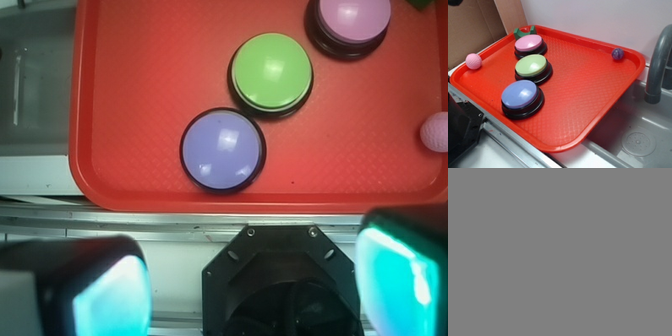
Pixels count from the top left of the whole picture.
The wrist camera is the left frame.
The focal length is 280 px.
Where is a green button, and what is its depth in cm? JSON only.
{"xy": [270, 75], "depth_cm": 25.9}
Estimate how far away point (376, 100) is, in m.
0.29
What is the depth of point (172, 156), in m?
0.29
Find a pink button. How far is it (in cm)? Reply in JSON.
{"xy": [353, 8], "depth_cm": 26.1}
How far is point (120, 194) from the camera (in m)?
0.28
